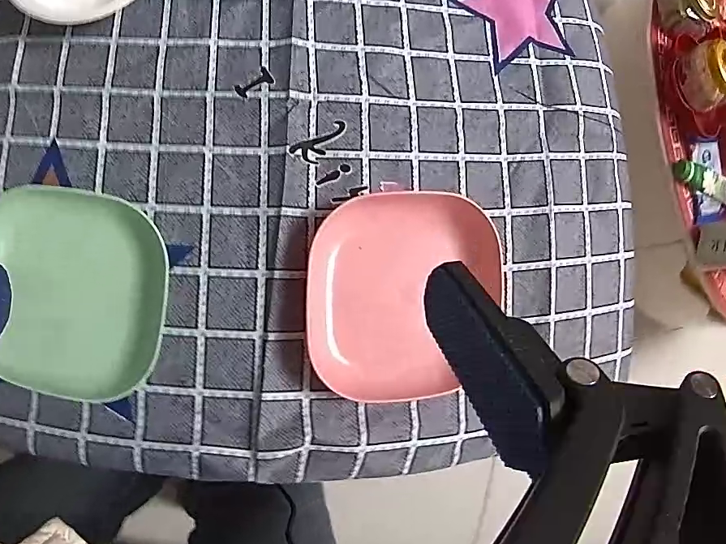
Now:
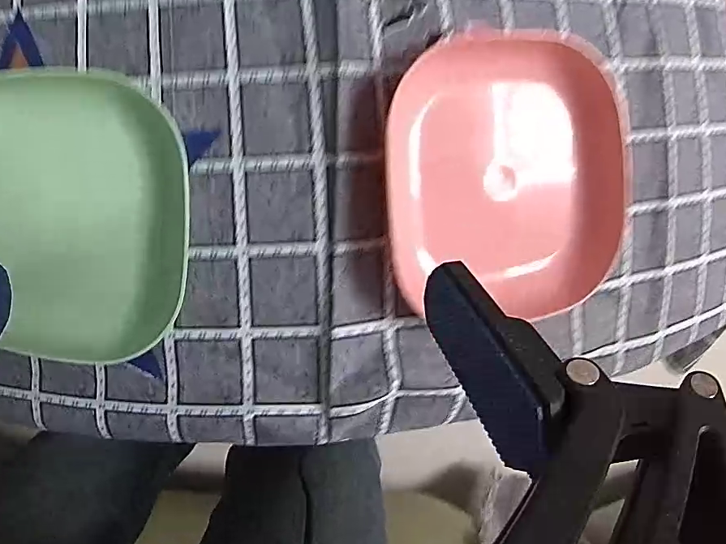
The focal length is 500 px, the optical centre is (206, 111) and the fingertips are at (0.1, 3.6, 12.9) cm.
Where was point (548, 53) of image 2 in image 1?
[443, 206]
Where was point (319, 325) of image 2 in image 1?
[252, 391]
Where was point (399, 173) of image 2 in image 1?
[318, 288]
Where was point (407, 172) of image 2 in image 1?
[324, 287]
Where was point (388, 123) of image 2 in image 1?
[312, 251]
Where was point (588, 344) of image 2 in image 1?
[469, 425]
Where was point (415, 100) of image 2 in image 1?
[334, 235]
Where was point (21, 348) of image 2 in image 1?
[24, 383]
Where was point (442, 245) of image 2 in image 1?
[348, 342]
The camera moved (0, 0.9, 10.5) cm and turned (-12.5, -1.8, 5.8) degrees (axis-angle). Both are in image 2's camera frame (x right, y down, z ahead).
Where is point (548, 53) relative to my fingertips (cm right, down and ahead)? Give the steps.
In image 1: (443, 206)
Lens distortion: too large to triangulate
Depth ≈ 22.4 cm
Right of the camera ≈ 18.6 cm
Down from the camera ≈ -3.2 cm
From the fingertips = (right, down, depth) - fingertips = (18.6, -3.2, 22.4) - (0.1, 3.6, 12.9) = (18.5, -6.8, 9.5) cm
If I closed now, would that point be between the fingertips? no
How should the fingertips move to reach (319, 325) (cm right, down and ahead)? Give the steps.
In image 1: (252, 391)
Lens distortion: too large to triangulate
Depth ≈ 23.2 cm
Right of the camera ≈ 5.7 cm
Down from the camera ≈ 10.8 cm
From the fingertips = (right, down, depth) - fingertips = (5.7, 10.8, 23.2) - (0.1, 3.6, 12.9) = (5.6, 7.2, 10.3) cm
If I closed now, would that point be between the fingertips? no
